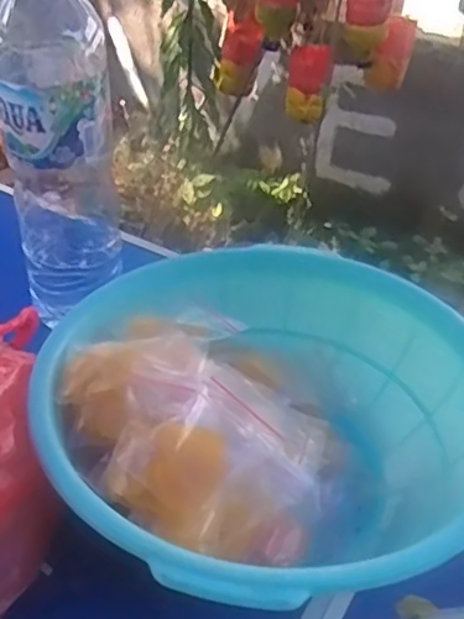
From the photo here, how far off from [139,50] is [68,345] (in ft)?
5.50

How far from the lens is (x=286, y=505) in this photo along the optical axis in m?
0.44

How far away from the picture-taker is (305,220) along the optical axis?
78.72 inches

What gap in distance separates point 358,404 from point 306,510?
0.13 m

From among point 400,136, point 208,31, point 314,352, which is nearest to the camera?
point 314,352

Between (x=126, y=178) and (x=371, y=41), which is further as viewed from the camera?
(x=126, y=178)

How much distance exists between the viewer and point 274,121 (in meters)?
1.91

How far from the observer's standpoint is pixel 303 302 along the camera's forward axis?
57.7 cm

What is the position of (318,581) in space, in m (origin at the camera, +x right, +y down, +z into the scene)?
(0.044, 0.137, 0.337)

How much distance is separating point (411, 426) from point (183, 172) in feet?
3.35

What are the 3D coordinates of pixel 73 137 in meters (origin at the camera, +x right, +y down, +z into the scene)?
(-0.114, -0.122, 0.502)

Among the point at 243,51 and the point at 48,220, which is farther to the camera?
the point at 243,51

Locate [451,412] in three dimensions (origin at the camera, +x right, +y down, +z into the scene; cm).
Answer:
(15.3, 7.3, 48.8)

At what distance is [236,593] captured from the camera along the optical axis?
1.078ft

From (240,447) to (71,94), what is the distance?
0.27 meters

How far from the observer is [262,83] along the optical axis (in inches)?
72.36

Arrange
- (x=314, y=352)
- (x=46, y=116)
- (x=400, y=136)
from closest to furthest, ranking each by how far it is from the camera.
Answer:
(x=46, y=116)
(x=314, y=352)
(x=400, y=136)

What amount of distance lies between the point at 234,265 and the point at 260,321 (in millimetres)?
54

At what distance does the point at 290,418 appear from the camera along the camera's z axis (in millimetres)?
482

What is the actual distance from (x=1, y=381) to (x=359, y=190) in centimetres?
156.8

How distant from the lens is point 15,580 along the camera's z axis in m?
0.39

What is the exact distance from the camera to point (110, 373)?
0.44 metres

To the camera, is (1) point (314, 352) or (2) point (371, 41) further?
(2) point (371, 41)
